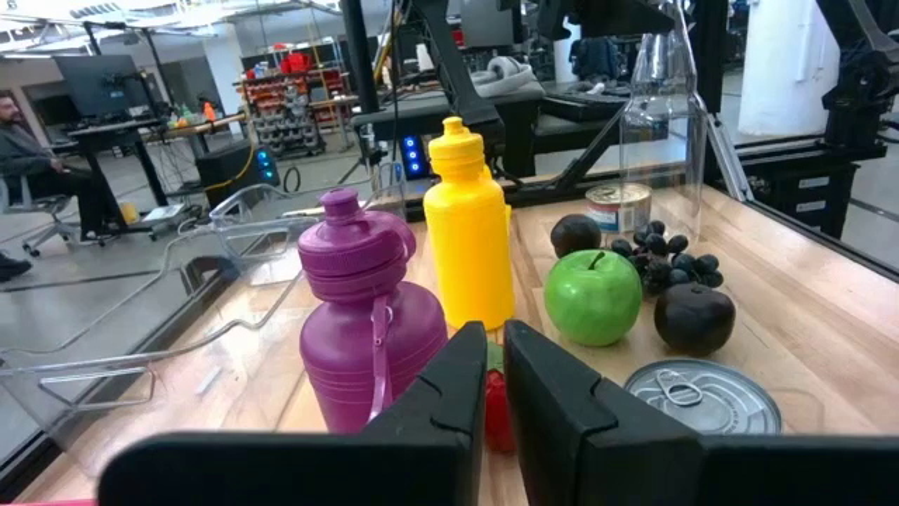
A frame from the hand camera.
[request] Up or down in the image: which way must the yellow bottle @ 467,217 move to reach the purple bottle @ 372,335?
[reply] Down
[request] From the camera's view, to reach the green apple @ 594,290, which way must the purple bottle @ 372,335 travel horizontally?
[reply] Right
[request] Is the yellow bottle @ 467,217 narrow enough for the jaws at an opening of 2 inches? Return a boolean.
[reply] False
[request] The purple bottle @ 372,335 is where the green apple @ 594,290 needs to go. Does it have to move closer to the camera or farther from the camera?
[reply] Closer
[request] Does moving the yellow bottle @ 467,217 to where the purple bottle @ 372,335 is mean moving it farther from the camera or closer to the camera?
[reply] Closer
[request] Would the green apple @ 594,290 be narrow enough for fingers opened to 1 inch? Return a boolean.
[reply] False
